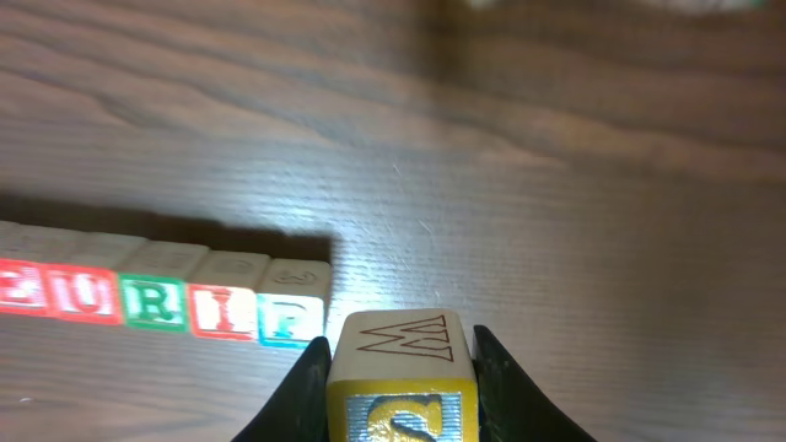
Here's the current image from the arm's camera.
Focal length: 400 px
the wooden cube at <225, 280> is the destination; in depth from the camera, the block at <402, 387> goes farther
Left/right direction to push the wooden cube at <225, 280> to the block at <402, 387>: right.
